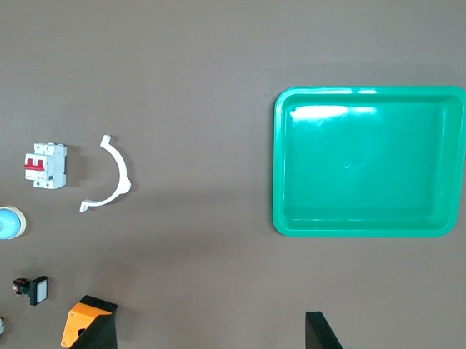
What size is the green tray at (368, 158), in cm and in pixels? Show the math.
True span ≈ 32.9 cm
Opposite edges: (273, 161), (463, 161)
Span in the image = 463 - 273 = 190 px
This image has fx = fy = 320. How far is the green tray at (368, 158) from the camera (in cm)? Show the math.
Distance = focal length * true span / span in the image = 320 * 32.9 / 190 = 55.4 cm
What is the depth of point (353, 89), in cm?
54.1
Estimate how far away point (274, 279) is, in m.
0.64
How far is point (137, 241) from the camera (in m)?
0.63
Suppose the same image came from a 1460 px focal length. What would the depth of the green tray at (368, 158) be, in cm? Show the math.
Distance = focal length * true span / span in the image = 1460 * 32.9 / 190 = 252.8 cm
